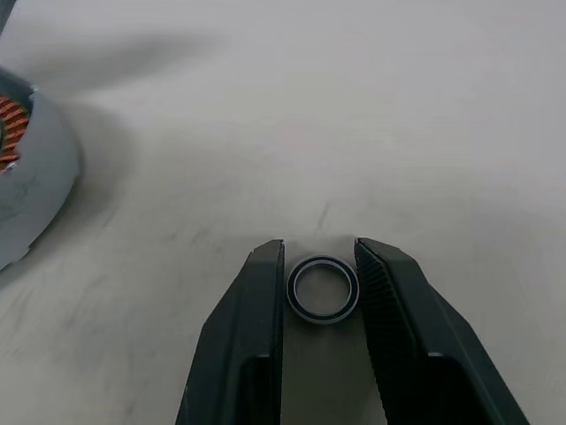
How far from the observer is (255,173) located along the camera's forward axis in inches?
4.86

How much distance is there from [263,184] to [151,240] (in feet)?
0.14

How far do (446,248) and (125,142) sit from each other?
0.12 metres

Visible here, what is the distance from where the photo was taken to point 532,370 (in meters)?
0.08

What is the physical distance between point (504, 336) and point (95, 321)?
109 mm

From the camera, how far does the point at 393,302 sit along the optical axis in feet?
0.23

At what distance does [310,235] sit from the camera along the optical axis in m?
0.11

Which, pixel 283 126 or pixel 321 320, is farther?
pixel 283 126

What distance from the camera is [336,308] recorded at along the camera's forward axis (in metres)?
0.09

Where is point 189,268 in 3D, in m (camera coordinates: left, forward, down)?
(0.027, 0.106, 0.017)

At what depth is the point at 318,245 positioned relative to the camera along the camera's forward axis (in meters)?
0.11

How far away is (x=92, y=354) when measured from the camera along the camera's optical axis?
0.09m

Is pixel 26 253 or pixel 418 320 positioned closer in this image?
pixel 418 320

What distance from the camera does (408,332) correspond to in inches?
2.45

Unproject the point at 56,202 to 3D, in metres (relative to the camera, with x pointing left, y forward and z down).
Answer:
(0.072, 0.112, -0.003)

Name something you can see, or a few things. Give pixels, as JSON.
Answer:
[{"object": "small dark-edged ring", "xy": [324, 289]}]

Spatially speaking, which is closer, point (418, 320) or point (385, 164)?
point (418, 320)
